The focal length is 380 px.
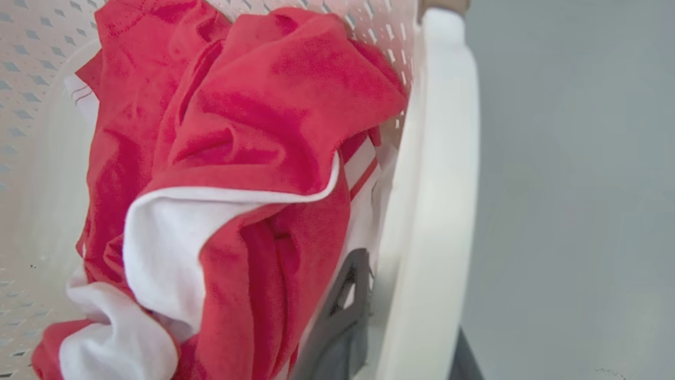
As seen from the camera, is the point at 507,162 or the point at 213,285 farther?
the point at 507,162

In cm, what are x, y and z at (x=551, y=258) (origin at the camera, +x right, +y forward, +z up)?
(12.0, 19.9, -3.9)

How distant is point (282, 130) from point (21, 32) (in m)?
0.19

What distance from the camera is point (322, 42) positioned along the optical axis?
12.9 cm

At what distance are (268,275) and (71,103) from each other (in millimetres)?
197

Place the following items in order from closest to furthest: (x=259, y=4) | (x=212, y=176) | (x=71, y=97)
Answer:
1. (x=212, y=176)
2. (x=259, y=4)
3. (x=71, y=97)

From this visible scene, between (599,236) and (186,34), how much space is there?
0.782ft

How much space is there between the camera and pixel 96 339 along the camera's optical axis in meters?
0.13

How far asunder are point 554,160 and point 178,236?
192 millimetres

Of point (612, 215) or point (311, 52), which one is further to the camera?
point (612, 215)

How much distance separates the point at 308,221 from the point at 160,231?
46 millimetres

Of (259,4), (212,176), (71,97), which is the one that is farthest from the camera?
(71,97)

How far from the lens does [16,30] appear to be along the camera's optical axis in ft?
0.70

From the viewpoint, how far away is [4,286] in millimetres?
240

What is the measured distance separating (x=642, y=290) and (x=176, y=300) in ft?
0.74

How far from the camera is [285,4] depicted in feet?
0.52

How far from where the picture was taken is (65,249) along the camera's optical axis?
262 mm

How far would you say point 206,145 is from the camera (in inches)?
5.03

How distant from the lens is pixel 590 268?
0.633ft

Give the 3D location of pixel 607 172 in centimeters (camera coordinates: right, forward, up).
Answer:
(15.1, 19.5, 1.0)

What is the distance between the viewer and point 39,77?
0.23m

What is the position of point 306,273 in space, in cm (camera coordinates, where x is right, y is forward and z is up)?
(-1.1, 13.9, -3.1)

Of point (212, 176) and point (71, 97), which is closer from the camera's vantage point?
point (212, 176)
